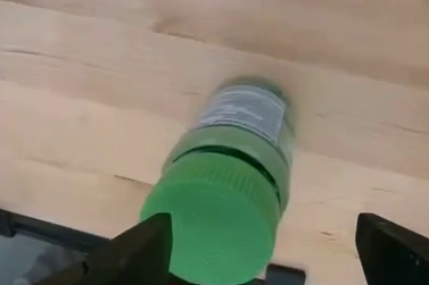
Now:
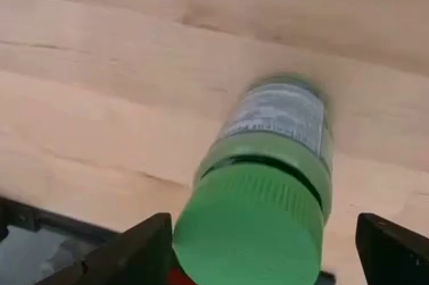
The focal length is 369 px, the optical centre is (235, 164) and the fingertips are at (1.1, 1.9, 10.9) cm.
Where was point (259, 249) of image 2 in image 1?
[220, 229]
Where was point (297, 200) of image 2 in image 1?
[255, 188]
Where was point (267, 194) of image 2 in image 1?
[228, 181]
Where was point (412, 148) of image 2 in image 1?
[368, 146]
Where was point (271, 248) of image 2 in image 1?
[231, 228]
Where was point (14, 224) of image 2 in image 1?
out of view
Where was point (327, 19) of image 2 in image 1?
[289, 27]
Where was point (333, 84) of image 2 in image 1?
[296, 87]
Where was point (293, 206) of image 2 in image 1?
[250, 189]
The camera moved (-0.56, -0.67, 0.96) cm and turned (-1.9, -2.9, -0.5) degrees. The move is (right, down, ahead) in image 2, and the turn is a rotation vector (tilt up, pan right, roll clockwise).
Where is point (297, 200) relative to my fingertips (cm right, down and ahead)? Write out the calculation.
Match in image 1: (255, 188)
Lens distortion: small
Without the rotation = (255, 188) rotated by (1.9, 2.9, 0.5) degrees = (274, 176)
Parallax in y = 176 - 200 = -24 px
Pixels from centre = 176 - 164 = 12 px
Depth = (focal length × move down - pixels from centre × move ahead) / parallax = (369 × (-0.67) - 12 × 0.96) / (-24) = (-247.23 - 11.52) / (-24) = -258.75 / (-24) = 10.8 cm
Right of the camera = (x - centre x) × depth / focal length = (297 - 235) × 10.8 / 369 = 1.8 cm
Down from the camera = (y - centre y) × depth / focal length = (200 - 164) × 10.8 / 369 = 1.1 cm
Offset = (right, down, depth) - fingertips = (1.8, 1.1, 10.8) - (1.1, 1.9, 10.9) = (0.7, -0.8, -0.1) cm
Would closing now pinch that exact spot? yes
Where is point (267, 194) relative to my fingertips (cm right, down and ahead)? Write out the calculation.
Match in image 1: (228, 181)
Lens distortion: small
Without the rotation = (228, 181) rotated by (1.9, 2.9, 0.5) degrees = (247, 169)
Parallax in y = 169 - 194 = -25 px
Pixels from centre = 169 - 164 = 5 px
Depth = (focal length × move down - pixels from centre × move ahead) / parallax = (369 × (-0.67) - 5 × 0.96) / (-25) = (-247.23 - 4.8) / (-25) = -252.03 / (-25) = 10.1 cm
Right of the camera = (x - centre x) × depth / focal length = (267 - 235) × 10.1 / 369 = 0.9 cm
Down from the camera = (y - centre y) × depth / focal length = (194 - 164) × 10.1 / 369 = 0.8 cm
Offset = (right, down, depth) - fingertips = (0.9, 0.8, 10.1) - (1.1, 1.9, 10.9) = (-0.2, -1.1, -0.8) cm
Would closing now pinch that exact spot? maybe
